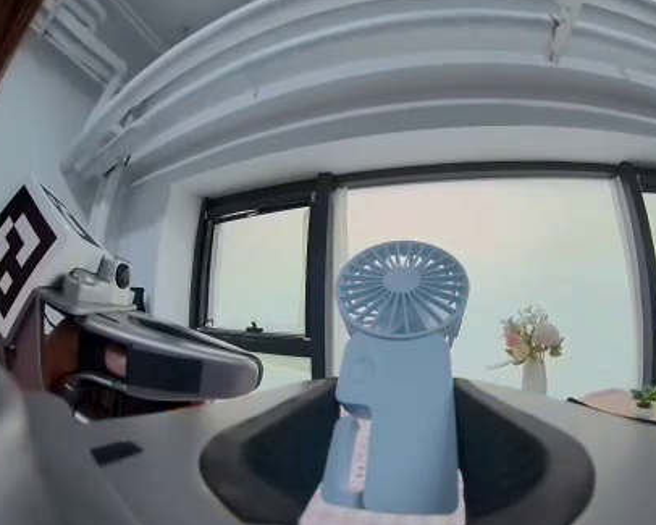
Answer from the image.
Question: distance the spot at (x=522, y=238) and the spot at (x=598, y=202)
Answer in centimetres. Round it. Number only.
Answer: 53

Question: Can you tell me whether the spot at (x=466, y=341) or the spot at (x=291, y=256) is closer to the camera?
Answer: spot at (x=466, y=341)

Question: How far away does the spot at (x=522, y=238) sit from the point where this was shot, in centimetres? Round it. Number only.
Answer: 93

